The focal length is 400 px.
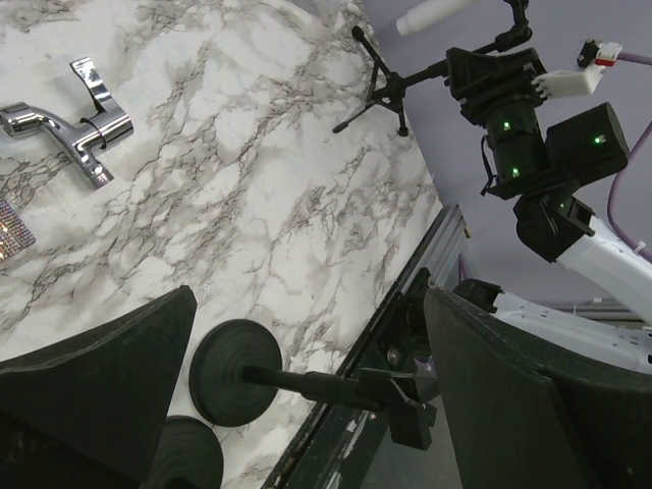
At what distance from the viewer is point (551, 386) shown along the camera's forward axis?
0.222 feet

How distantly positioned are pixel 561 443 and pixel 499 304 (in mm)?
552

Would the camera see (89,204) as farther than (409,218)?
No

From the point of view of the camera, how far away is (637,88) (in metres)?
0.592

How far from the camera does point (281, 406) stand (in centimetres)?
46.8

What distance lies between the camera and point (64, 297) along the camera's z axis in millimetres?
315

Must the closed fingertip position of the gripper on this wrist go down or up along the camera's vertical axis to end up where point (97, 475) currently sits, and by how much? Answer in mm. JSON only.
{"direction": "down", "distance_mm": 31}

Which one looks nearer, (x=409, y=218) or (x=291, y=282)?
(x=291, y=282)

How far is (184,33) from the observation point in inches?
16.39

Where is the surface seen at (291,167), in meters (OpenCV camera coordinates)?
(-0.047, -0.105, 0.515)

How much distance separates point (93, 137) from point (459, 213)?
73.7 centimetres

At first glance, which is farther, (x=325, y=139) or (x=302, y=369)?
(x=325, y=139)

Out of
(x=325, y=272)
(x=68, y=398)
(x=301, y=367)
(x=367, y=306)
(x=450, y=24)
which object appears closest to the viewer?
(x=68, y=398)

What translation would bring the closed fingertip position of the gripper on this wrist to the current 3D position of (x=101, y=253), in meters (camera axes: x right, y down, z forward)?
(-0.187, -0.016, 0.188)

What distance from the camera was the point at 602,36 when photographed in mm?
579

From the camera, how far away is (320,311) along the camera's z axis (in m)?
0.532

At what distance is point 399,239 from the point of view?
693 millimetres

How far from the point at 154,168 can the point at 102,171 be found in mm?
59

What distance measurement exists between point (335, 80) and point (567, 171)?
0.348m

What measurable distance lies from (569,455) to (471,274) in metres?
0.895

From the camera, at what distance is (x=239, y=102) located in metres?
0.462

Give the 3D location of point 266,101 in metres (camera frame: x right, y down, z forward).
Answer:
(-0.077, -0.184, 0.493)

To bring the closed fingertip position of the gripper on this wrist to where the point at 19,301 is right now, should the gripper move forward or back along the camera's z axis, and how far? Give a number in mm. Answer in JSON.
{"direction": "forward", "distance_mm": 144}

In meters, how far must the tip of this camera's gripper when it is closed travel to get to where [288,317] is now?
0.348

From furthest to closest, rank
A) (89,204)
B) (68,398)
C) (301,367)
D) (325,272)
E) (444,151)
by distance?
1. (444,151)
2. (325,272)
3. (301,367)
4. (89,204)
5. (68,398)

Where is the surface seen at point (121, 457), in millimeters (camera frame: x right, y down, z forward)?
(-51, 51, 97)

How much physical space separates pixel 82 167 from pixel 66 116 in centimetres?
4.8
